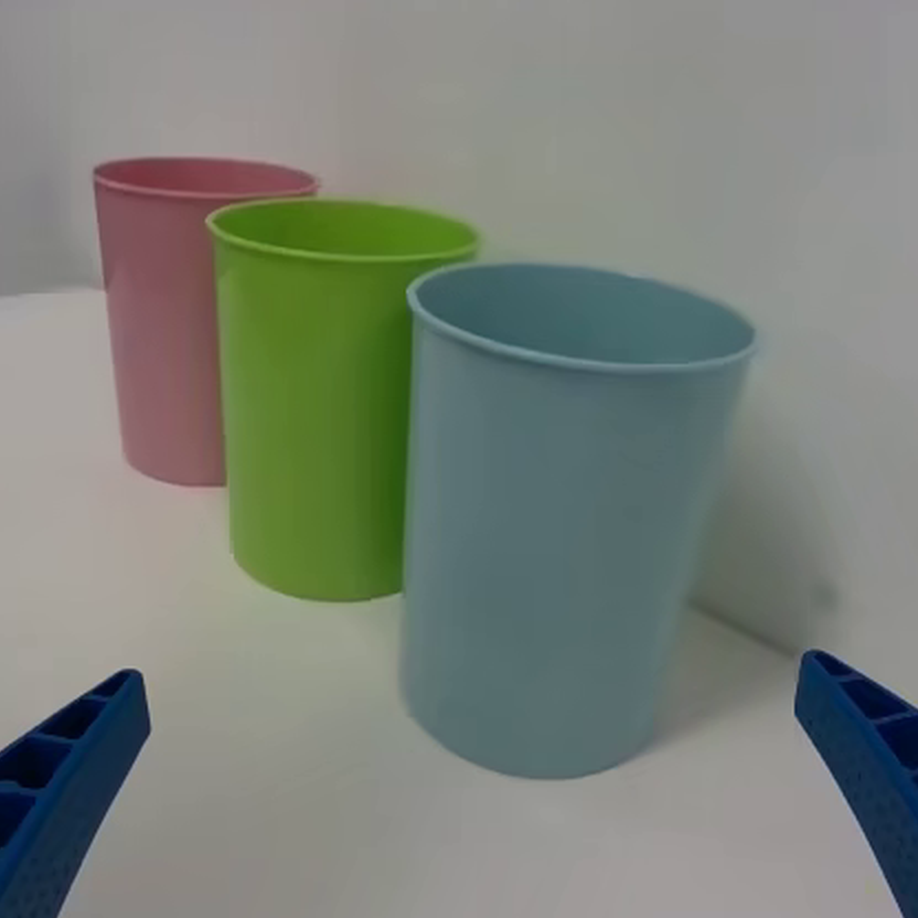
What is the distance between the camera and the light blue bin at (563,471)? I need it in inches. I'd say 14.0 inches.
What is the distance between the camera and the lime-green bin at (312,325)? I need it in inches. I'd say 18.4 inches.
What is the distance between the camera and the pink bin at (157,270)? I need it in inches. I'd say 23.0 inches.
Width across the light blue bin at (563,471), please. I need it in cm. My estimate is 13.7 centimeters.
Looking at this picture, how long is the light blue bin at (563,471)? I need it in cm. Maybe 26.5 centimeters.
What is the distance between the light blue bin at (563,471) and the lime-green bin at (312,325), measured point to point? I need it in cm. 18.1 centimeters or so.
